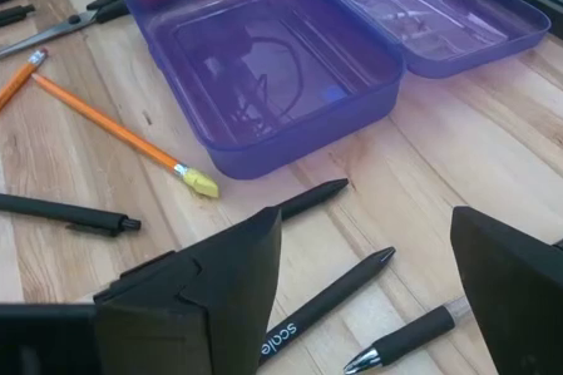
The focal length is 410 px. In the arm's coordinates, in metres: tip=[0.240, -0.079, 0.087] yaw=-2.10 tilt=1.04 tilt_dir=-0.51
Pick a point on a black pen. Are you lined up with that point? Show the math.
Black pen: at (340, 291)
Where the gripper would land, going straight down: (357, 335)
Gap right in the picture ≈ -0.008 m
Gap up in the picture ≈ 0.019 m
Picture right, in the arm's axes = (cos(yaw), sin(yaw)) = (cos(-2.10), sin(-2.10)) = (-0.505, -0.863)
Picture up, in the arm's axes = (-sin(yaw), cos(yaw)) = (0.863, -0.505)
Move = gap right × picture right + gap up × picture up = -0.008 × (-0.505, -0.863) + 0.019 × (0.863, -0.505) = (0.020, -0.003) m
Goal = tip + move = (0.240, -0.079) + (0.020, -0.003) = (0.260, -0.082) m
Distance to move = √(0.020² + (-0.003)²) = 0.02022 m
Lined up (within 0.02 m)? 0.02022 ≥ 0.02, so no
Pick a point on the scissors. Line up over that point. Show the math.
Scissors: at (105, 9)
Where the gripper would land, going straight down: (357, 335)
Gap right in the picture ≈ -0.215 m
Gap up in the picture ≈ 0.273 m
Picture right, in the arm's axes = (cos(yaw), sin(yaw)) = (cos(-2.10), sin(-2.10)) = (-0.505, -0.863)
Picture up, in the arm's axes = (-sin(yaw), cos(yaw)) = (0.863, -0.505)
Move = gap right × picture right + gap up × picture up = -0.215 × (-0.505, -0.863) + 0.273 × (0.863, -0.505) = (0.344, 0.048) m
Goal = tip + move = (0.240, -0.079) + (0.344, 0.048) = (0.584, -0.031) m
Distance to move = √(0.344² + 0.048²) = 0.347 m
Already lined up (within 0.02 m)? 0.347 ≥ 0.02, so no
